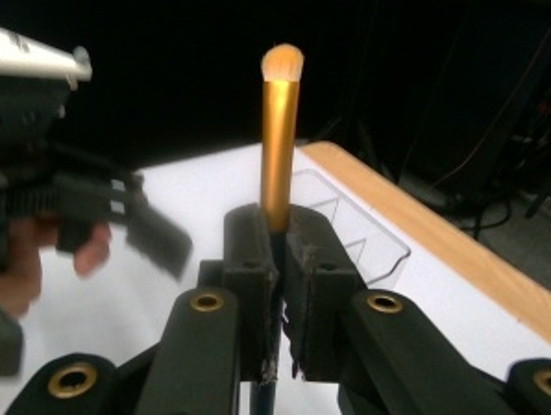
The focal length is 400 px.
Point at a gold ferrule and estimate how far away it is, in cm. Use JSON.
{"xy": [280, 89], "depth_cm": 8.1}
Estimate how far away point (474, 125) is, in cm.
134.7
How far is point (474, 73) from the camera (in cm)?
130.1
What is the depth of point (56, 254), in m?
0.418
